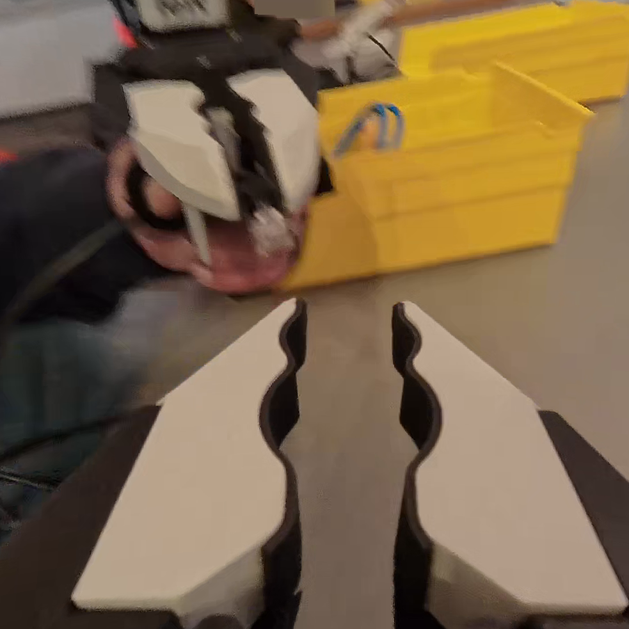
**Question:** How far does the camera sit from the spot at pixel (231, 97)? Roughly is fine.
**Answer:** It's about 9 inches away.

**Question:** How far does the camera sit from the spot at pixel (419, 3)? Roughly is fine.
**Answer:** It's about 67 inches away.

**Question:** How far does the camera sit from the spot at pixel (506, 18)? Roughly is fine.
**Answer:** It's about 33 inches away.

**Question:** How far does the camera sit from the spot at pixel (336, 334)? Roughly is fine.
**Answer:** It's about 15 inches away.

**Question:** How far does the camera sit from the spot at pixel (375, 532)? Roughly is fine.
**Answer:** It's about 9 inches away.

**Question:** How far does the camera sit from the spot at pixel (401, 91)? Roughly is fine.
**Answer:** It's about 21 inches away.

